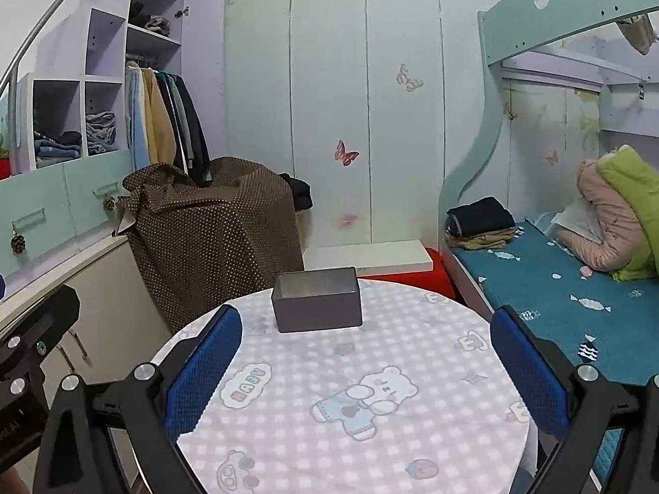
**Horizontally in the photo, is the path from the cloth seen at x=208, y=245 to the box seen at x=314, y=300 to the right or to the left?**
right

**Quick one: the box seen at x=314, y=300 wider than 70 mm? Write 1 for yes and 0 for no.**
1

**depth relative to the camera, the box seen at x=314, y=300 vs the cloth seen at x=208, y=245: farther or closer?**
closer

